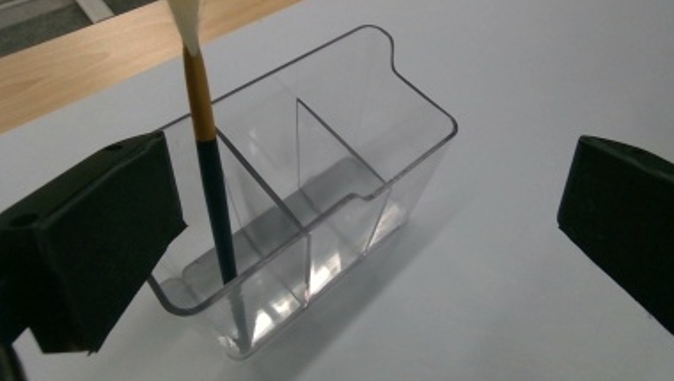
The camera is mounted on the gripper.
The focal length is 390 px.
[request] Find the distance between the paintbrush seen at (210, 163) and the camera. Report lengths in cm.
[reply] 13.9 cm, roughly.
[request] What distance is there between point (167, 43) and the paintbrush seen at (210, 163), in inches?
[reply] They're about 9.7 in apart.
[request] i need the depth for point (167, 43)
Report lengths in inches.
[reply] Somewhere near 13.1 in.
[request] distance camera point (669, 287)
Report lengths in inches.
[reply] It's 2.6 in away.
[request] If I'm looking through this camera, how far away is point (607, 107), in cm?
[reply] 29.9 cm.
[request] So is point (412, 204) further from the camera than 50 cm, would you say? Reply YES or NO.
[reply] NO
